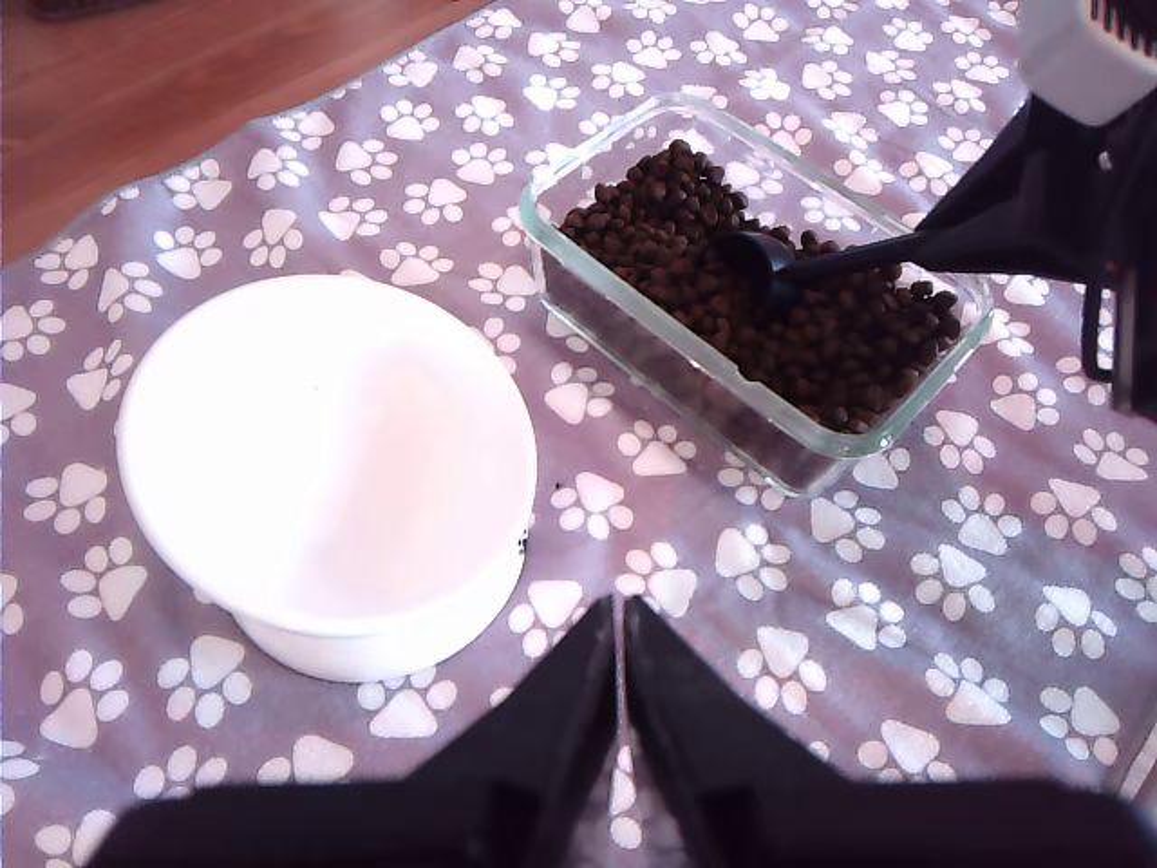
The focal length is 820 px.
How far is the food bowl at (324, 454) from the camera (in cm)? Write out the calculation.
Physical span ≈ 14.9 cm
Edges: (178, 324), (501, 607)
Span in the image = √((501 − 178)² + (607 − 324)²) = 429 px
Depth = focal length × physical span ÷ span in the image = 820 × 14.9 ÷ 429 = 28.5 cm
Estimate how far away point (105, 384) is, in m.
0.35
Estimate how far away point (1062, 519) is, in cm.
35.5
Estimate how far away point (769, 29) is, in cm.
52.4
